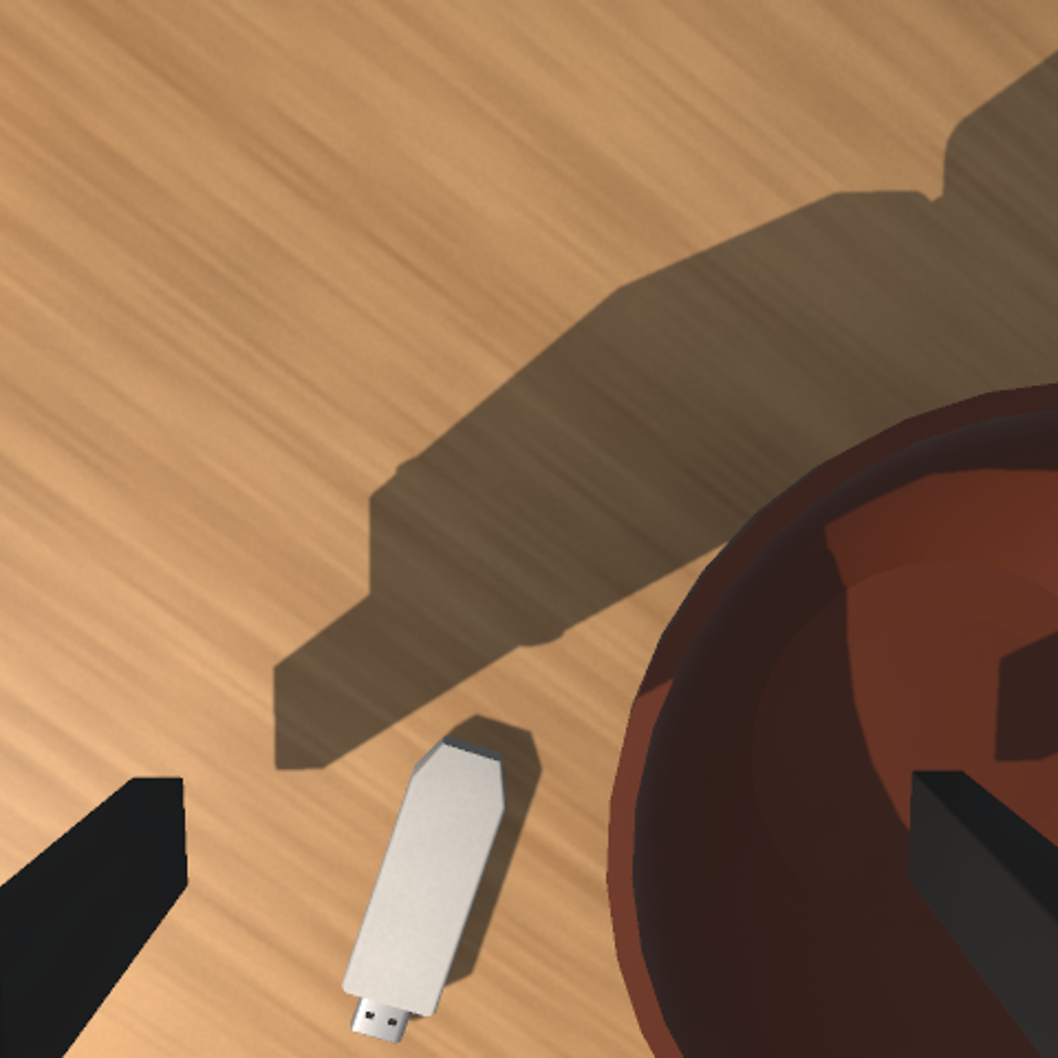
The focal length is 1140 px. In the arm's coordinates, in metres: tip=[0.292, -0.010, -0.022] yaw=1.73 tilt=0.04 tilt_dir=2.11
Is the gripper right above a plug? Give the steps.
Plug: at (426, 887)
Spot straight below the gripper: (542, 773)
Gap right in the picture ≈ -0.018 m
Gap up in the picture ≈ -0.014 m
Picture right, in the arm's axes = (cos(yaw), sin(yaw)) = (cos(1.73), sin(1.73)) = (-0.159, 0.987)
Picture up, in the arm's axes = (-sin(yaw), cos(yaw)) = (-0.987, -0.159)
Move = gap right · picture right + gap up · picture up = -0.018 · (-0.159, 0.987) + (-0.014) · (-0.987, -0.159) = (0.017, -0.016) m
New position = tip + move = (0.292, -0.010) + (0.017, -0.016) = (0.309, -0.026) m
Distance to move = √(0.017² + (-0.016)²) = 0.023 m
Lined up (within 0.02 m)? 0.023 ≥ 0.02, so no
